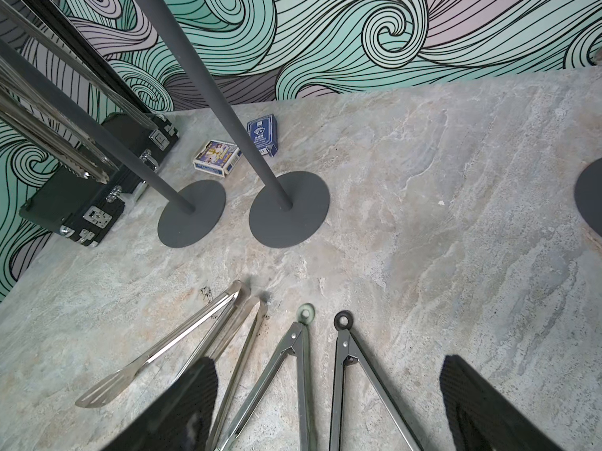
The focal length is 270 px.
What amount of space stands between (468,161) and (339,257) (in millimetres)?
236

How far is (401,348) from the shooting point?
291mm

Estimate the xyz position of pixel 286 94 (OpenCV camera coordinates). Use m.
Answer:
(-0.030, -0.290, 0.629)

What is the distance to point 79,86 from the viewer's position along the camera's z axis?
717 mm

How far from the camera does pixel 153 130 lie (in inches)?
24.70

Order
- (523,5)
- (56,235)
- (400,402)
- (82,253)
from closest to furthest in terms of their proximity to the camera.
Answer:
(400,402)
(523,5)
(82,253)
(56,235)

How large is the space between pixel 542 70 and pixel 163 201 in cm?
72.6

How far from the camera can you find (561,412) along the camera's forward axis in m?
0.223

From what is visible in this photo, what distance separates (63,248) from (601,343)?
0.853 metres

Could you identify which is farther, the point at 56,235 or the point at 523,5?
the point at 56,235

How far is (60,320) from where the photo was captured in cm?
48.7

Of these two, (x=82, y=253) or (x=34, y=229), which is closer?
(x=82, y=253)

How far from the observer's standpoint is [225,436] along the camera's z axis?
0.304m

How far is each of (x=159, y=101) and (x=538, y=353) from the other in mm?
955

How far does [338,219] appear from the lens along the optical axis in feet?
1.320

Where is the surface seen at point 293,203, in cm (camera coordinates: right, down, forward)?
(-1.0, -3.6, 44.5)

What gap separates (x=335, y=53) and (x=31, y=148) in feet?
2.284

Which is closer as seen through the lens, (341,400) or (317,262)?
(341,400)

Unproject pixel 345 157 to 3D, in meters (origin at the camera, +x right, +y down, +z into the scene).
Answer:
(0.080, -0.113, 0.464)

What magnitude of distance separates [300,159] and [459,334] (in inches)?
14.15

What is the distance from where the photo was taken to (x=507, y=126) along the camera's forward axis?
38.6 centimetres

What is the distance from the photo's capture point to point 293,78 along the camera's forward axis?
1.943 ft

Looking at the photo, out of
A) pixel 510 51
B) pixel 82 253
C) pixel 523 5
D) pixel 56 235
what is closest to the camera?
pixel 523 5
